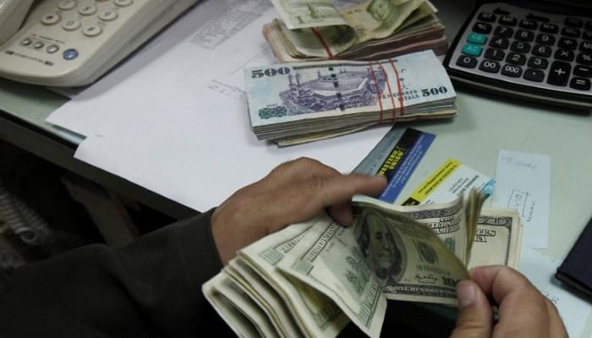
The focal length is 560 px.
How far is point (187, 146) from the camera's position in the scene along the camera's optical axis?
619 millimetres

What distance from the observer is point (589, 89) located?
57 centimetres

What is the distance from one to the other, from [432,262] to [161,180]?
29 centimetres

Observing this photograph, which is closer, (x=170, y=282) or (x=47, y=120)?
(x=170, y=282)

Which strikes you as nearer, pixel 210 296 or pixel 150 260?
pixel 210 296

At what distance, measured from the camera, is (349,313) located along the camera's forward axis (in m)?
0.43

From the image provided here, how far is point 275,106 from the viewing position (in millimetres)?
607

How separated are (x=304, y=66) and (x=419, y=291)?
1.00 feet

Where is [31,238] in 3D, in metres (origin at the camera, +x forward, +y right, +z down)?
(1.02, -0.49, 0.13)

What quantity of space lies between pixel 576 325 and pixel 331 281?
0.62ft

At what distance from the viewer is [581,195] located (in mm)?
509

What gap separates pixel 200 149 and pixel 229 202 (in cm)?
12

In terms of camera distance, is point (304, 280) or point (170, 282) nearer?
point (304, 280)

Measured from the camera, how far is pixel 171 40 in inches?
30.7

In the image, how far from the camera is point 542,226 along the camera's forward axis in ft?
1.60

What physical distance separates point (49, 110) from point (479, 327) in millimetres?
570

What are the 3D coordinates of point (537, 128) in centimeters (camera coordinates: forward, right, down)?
(58, 25, -4)

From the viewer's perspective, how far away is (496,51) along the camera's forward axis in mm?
619

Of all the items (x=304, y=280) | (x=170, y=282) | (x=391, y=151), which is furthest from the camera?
(x=391, y=151)

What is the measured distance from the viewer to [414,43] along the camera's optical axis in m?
0.67

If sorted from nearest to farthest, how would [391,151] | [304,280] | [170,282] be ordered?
[304,280] → [170,282] → [391,151]

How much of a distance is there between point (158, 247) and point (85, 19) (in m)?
0.38

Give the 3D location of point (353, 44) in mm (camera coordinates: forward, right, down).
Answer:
(662, 68, -149)
